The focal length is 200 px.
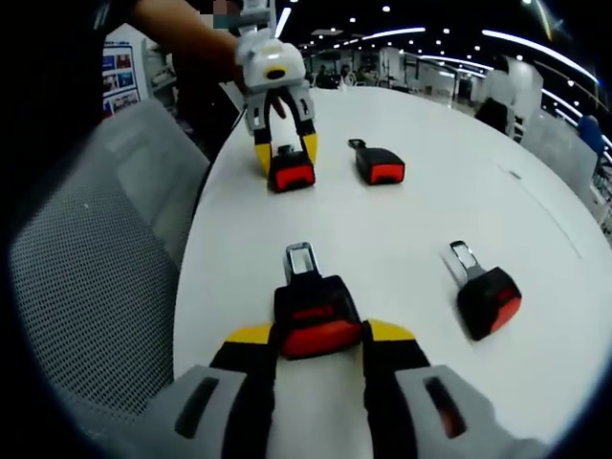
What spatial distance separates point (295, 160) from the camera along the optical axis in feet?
0.768

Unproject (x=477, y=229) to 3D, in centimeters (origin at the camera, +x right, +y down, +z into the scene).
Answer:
(18.4, -0.6, 17.1)

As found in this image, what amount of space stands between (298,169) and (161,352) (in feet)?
0.760

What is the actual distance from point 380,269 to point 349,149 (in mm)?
236

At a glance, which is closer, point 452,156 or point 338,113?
point 452,156

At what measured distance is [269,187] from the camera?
0.248 m

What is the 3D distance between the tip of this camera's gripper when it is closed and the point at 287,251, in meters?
0.069

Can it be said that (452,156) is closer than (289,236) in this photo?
No

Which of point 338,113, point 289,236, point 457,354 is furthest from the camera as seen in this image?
point 338,113

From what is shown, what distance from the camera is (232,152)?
36.2cm

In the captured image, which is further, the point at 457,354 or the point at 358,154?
the point at 358,154

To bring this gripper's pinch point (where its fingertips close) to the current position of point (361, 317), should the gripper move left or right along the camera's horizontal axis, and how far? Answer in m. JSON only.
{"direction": "right", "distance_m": 0.029}

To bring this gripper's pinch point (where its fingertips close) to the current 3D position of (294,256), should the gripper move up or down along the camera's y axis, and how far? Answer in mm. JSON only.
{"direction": "up", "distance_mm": 44}

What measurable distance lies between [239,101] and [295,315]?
1.184m

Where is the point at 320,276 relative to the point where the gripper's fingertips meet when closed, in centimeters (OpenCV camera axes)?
(0.1, -3.2, 1.3)

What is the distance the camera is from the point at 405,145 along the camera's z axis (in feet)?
1.076

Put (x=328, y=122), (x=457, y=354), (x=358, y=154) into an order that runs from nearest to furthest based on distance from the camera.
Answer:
1. (x=457, y=354)
2. (x=358, y=154)
3. (x=328, y=122)

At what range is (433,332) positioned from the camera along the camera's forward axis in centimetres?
11.0

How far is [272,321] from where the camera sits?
129mm

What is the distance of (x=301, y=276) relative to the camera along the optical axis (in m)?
0.140

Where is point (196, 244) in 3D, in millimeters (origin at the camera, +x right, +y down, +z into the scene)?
(-124, 10, 188)

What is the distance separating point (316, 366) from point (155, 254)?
0.571ft

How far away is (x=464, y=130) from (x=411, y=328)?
69.4 cm

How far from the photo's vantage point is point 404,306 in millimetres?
128

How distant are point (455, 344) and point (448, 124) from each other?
27.45 inches

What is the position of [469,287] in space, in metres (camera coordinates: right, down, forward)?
(0.114, 0.038, 0.110)

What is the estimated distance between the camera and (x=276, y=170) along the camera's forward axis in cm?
22.1
